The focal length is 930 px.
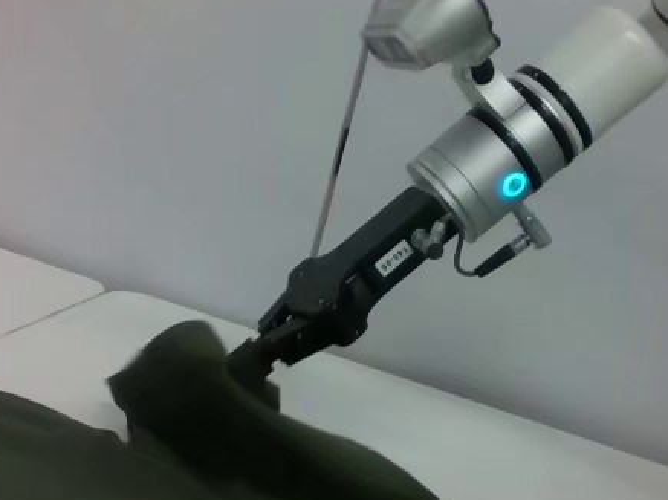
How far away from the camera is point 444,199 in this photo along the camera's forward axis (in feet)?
1.663

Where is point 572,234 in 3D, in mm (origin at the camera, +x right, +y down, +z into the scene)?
(201, -13, 794)

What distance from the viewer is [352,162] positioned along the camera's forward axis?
82.3 centimetres

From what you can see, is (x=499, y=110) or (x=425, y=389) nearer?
(x=499, y=110)

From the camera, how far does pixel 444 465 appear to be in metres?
0.677

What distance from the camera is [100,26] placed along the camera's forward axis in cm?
85.0

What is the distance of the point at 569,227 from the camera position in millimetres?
793

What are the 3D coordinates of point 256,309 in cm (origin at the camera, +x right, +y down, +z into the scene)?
(-7.3, 5.6, 86.7)

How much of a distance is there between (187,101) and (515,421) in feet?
1.335

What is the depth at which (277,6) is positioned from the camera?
2.660ft

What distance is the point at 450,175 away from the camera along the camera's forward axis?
50.6cm

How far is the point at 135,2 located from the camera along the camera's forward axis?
838 mm

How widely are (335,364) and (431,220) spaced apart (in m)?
0.334

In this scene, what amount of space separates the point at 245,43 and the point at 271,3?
0.041 metres

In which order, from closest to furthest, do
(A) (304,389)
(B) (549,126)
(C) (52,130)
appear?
(B) (549,126) < (A) (304,389) < (C) (52,130)

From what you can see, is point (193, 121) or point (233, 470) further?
point (193, 121)

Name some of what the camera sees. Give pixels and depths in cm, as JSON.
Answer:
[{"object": "sleeve", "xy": [190, 378], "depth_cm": 56.1}]

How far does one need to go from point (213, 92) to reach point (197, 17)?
65 mm
